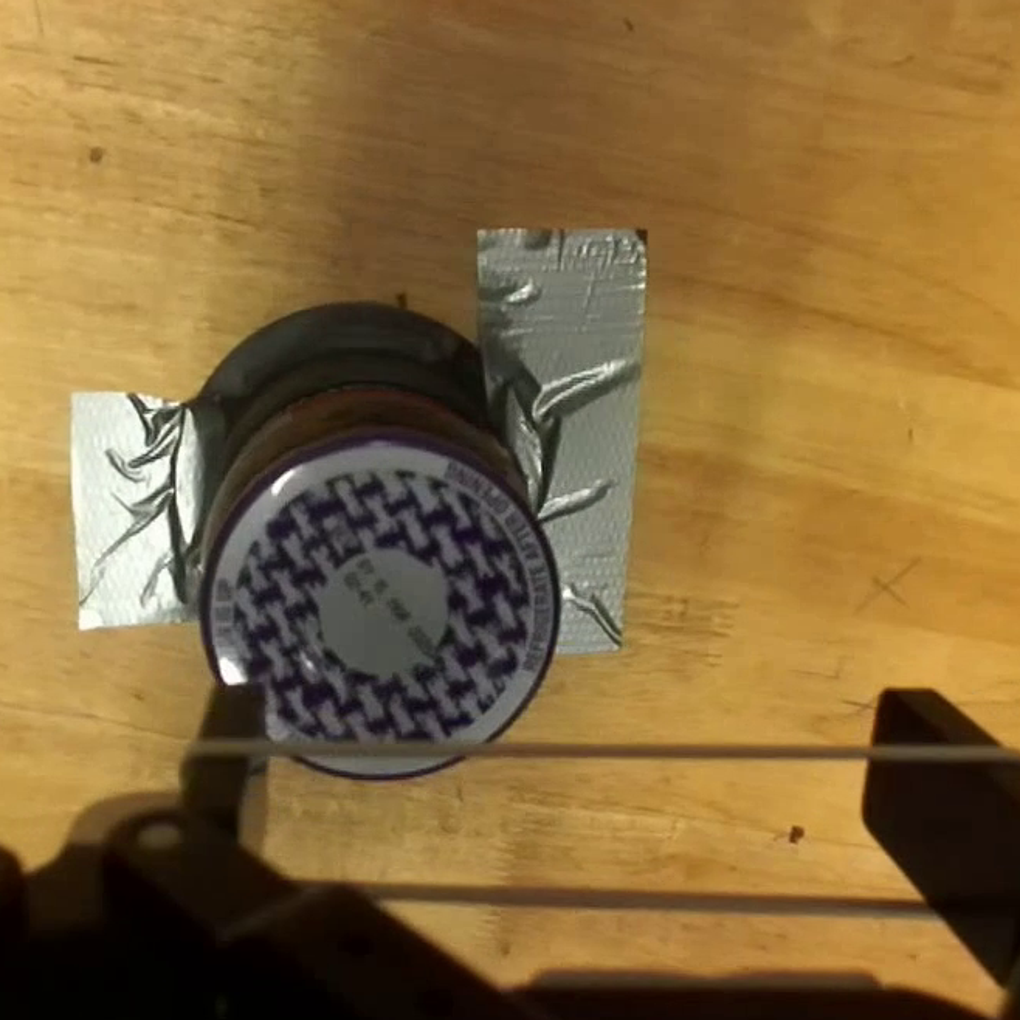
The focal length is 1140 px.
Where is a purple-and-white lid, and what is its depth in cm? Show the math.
Pixel: (383, 578)
Endpoints: (205, 586), (557, 590)
Size in pixels = √((557 - 205)² + (590 - 586)²) = 352 px
Actual size ≈ 6.3 cm
Depth = focal length × actual size / size in pixels = 1140 × 6.3 / 352 = 20.4 cm
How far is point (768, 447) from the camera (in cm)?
33.4
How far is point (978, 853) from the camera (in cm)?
13.2
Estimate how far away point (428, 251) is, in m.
0.318
